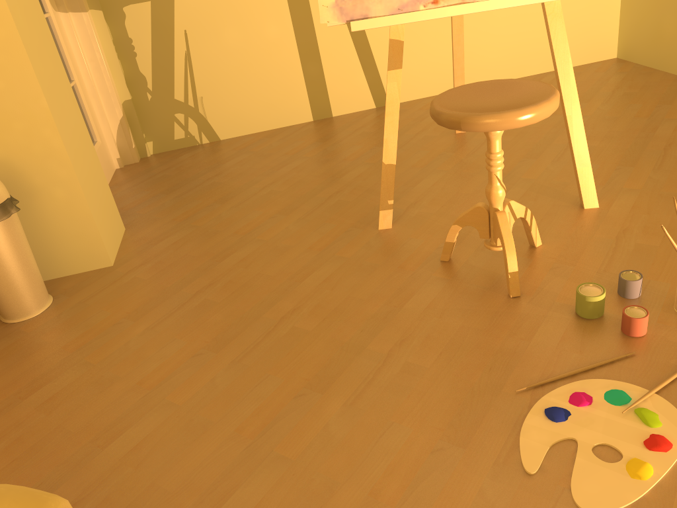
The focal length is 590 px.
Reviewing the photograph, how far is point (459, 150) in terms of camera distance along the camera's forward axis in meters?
2.80

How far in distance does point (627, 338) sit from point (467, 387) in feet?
1.44

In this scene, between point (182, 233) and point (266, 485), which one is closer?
point (266, 485)

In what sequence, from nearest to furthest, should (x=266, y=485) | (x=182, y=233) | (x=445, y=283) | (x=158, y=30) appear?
(x=266, y=485) → (x=445, y=283) → (x=182, y=233) → (x=158, y=30)

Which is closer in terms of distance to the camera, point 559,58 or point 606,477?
point 606,477

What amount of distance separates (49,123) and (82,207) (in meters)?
0.32

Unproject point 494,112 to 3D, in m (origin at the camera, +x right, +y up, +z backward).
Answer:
(0.39, 0.36, -1.48)

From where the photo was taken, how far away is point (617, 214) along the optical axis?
2039 mm

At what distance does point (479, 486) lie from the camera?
1.19 metres

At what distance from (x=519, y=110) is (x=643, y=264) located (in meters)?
0.67

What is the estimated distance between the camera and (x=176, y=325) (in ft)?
6.15

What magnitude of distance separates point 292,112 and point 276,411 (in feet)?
8.03

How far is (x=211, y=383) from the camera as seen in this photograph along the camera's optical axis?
1597 millimetres

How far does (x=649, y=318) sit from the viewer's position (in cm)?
155

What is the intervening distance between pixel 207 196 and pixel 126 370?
1.24 metres

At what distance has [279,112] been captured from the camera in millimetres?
3552

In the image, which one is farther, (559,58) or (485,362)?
(559,58)

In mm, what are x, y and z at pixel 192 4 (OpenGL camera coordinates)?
(-799, 1361, -3198)

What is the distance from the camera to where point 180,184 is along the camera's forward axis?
3.01 metres

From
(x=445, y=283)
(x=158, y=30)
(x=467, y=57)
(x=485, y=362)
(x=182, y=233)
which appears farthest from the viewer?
(x=467, y=57)

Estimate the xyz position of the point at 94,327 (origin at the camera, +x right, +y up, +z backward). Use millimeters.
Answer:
(-809, -244, -1941)

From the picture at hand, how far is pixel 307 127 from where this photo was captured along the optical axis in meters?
3.51

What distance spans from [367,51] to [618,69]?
1.52 m
